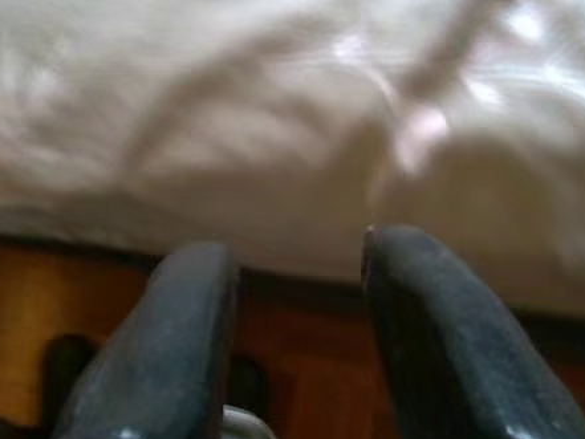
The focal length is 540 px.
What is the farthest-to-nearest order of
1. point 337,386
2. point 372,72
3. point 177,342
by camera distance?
point 337,386
point 372,72
point 177,342

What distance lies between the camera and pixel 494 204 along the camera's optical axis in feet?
0.886

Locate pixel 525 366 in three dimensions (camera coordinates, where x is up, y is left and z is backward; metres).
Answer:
(-0.017, -0.027, -0.061)

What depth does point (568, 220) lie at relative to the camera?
274 mm

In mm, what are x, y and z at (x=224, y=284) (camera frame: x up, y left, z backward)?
(-10, 11, -81)

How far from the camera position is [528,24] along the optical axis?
25.6 centimetres

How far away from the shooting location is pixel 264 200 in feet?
0.919

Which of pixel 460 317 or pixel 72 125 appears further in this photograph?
pixel 72 125

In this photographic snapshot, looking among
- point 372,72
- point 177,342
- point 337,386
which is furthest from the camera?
point 337,386

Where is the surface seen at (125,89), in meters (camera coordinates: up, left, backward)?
(0.063, 0.082, -0.255)

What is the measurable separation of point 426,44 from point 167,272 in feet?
0.694

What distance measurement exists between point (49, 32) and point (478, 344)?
0.853ft

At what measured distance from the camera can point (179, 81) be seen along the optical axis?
0.253 metres

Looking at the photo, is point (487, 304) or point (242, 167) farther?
point (242, 167)

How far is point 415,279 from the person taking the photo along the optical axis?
76 mm

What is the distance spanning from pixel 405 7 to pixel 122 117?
0.146 m

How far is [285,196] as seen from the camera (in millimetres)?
276

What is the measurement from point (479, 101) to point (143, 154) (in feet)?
0.539

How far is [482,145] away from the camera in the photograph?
0.833 ft

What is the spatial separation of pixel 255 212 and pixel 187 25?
0.101 meters

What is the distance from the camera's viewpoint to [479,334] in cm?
6.4

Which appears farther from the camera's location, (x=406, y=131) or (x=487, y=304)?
(x=406, y=131)

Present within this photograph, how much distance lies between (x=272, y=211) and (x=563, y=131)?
5.78 inches
